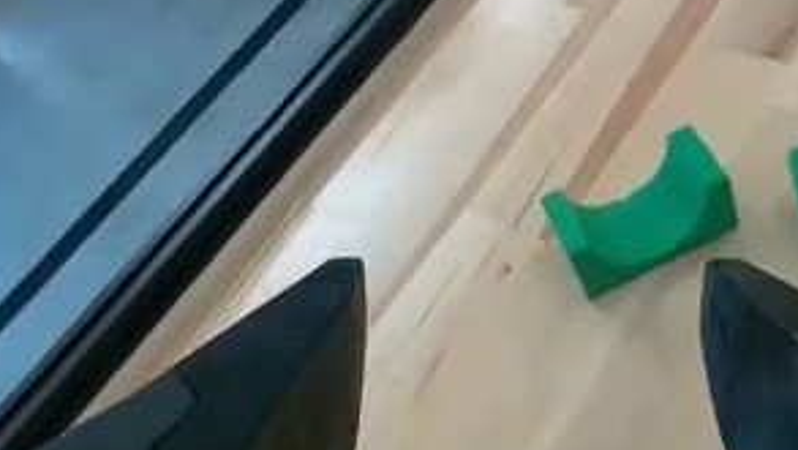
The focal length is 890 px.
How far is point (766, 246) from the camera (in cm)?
30.4
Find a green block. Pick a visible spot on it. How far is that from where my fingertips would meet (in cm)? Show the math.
Where the fingertips would meet: at (545, 304), depth ≈ 11.0 cm
Green block: at (630, 235), depth ≈ 31.3 cm
Forward = object depth - fingertip depth = 31.3 - 11.0 = 20.3 cm
Right of the fingertips ≈ 4.9 cm
Down from the fingertips ≈ 1.1 cm
Distance = √(forward² + right² + down²) = √(20.3² + 4.9² + 1.1²) = 20.9 cm
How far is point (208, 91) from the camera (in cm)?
197.3
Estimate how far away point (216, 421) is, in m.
0.066
